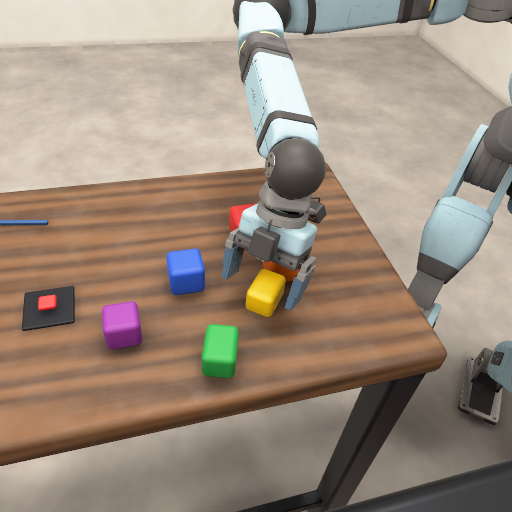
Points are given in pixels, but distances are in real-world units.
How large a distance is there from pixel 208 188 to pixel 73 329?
379 millimetres

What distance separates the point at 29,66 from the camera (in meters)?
3.12

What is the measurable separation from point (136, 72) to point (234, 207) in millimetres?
2722

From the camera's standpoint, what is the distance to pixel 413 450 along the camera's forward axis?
1.48m

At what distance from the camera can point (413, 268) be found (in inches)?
80.81

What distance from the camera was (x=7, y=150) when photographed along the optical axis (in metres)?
2.44

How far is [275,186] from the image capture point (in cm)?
60.0

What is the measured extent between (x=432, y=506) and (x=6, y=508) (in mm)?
1419

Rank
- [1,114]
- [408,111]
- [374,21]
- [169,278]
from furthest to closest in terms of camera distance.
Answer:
[408,111]
[1,114]
[374,21]
[169,278]

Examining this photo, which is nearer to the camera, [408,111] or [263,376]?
[263,376]

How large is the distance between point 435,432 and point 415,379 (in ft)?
3.06

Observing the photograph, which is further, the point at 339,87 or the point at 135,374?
the point at 339,87

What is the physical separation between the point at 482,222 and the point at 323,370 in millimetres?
712

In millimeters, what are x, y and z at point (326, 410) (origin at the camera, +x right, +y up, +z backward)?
(229, -501, -1558)

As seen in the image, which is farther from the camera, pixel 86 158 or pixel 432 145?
pixel 432 145

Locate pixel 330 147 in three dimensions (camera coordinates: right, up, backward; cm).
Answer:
(41.7, 60.7, -268.8)

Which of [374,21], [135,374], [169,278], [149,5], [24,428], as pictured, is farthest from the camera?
[149,5]

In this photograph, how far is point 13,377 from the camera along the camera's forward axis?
614mm

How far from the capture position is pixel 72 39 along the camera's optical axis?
336.1cm

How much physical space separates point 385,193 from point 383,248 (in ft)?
1.36

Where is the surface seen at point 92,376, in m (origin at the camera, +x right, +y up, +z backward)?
(-0.212, -0.156, -0.623)

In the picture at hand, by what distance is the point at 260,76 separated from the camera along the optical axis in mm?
675

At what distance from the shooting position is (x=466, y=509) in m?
0.23
